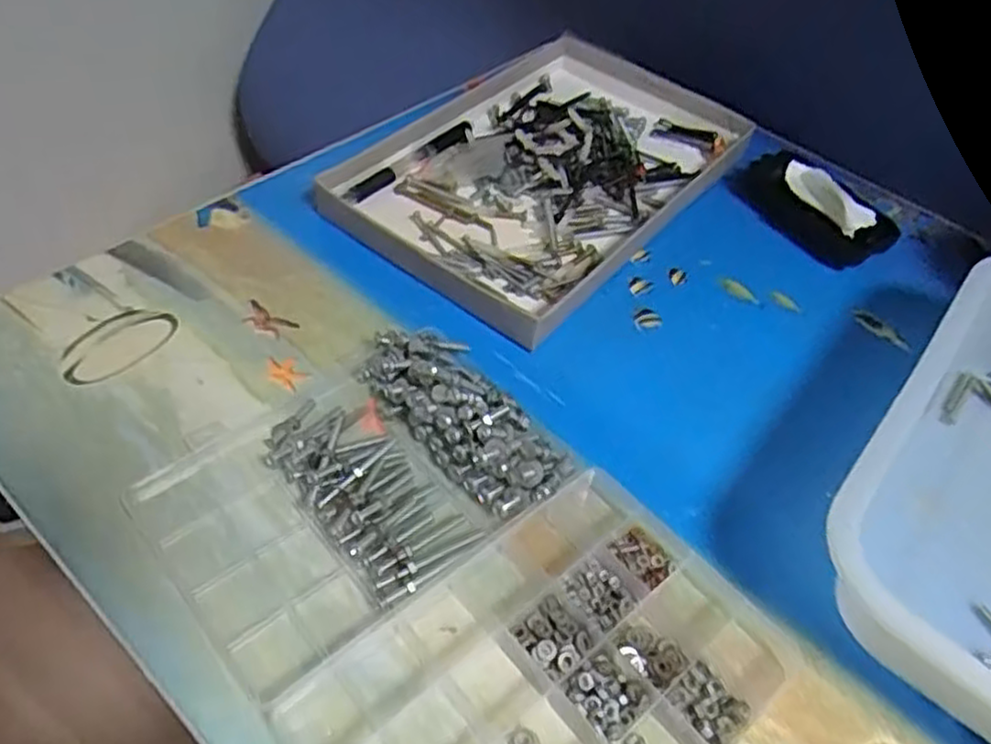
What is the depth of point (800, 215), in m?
0.501
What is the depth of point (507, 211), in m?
0.532
